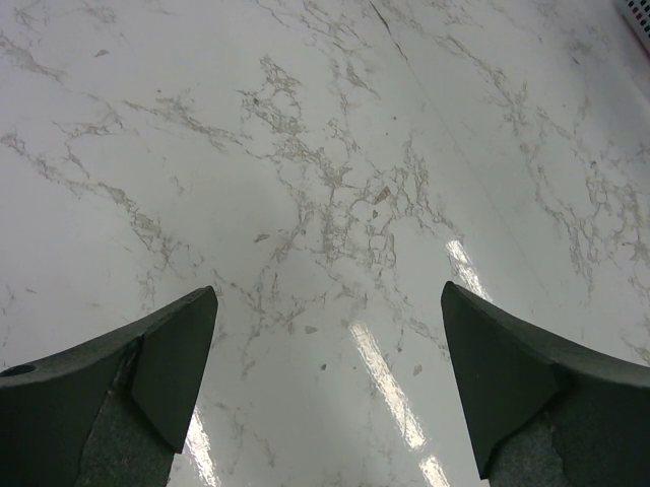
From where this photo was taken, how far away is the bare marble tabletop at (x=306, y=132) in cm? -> Approximately 39.4 cm.
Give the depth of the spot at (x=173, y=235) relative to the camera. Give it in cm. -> Approximately 33.8 cm.
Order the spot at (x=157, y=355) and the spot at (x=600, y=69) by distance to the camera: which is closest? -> The spot at (x=157, y=355).
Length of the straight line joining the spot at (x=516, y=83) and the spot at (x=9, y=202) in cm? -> Approximately 53.6 cm.
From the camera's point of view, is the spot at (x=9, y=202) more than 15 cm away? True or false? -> True.
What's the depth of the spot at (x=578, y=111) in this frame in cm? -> Approximately 49.4 cm.
